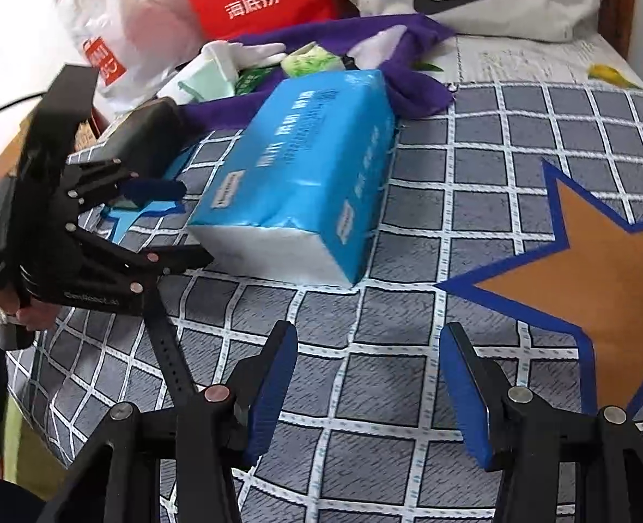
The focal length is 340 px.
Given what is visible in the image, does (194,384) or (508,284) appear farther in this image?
(194,384)

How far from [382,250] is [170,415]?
14.6 cm

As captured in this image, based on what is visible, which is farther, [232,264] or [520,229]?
[232,264]

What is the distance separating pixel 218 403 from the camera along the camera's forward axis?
0.253ft

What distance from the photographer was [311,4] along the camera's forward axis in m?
0.385

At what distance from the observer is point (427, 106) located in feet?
0.814

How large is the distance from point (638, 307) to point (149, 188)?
1.133 ft

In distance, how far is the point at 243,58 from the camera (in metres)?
0.389

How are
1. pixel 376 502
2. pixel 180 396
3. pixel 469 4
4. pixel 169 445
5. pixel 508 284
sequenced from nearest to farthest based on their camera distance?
pixel 169 445
pixel 376 502
pixel 508 284
pixel 180 396
pixel 469 4

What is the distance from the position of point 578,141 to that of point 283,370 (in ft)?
0.830

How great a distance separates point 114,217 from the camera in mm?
339

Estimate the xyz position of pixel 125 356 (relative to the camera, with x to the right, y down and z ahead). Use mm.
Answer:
(-154, 74, 221)

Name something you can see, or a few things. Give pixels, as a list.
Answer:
- white plastic bag [105, 20]

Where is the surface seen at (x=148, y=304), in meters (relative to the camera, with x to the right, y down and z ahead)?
(-0.135, 0.034, 0.235)

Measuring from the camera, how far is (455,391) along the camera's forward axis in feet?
0.308

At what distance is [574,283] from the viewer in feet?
0.462

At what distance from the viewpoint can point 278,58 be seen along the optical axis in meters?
0.398
